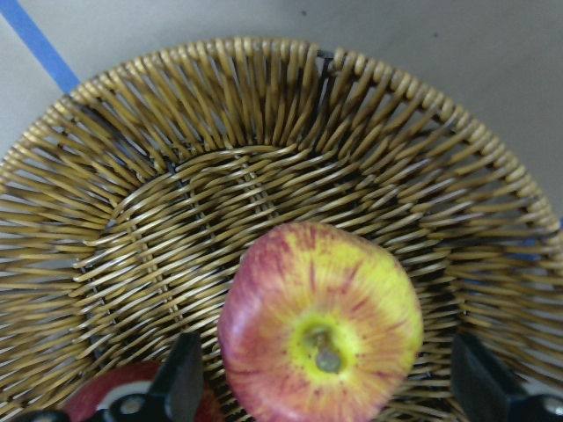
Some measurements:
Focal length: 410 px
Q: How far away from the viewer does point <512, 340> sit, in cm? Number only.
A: 19
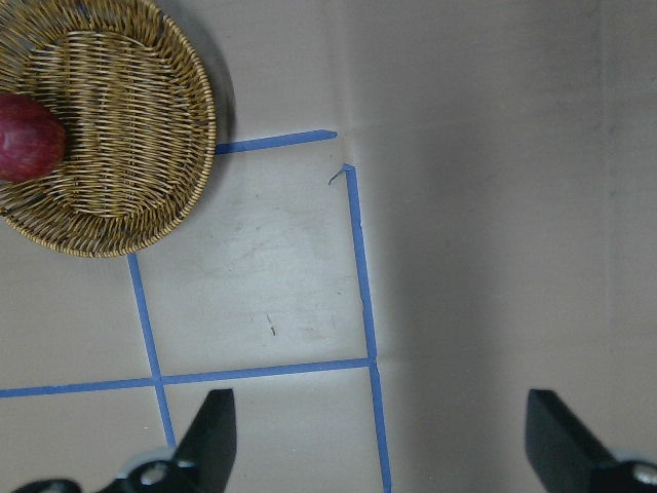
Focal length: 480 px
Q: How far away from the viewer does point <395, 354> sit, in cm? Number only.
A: 50
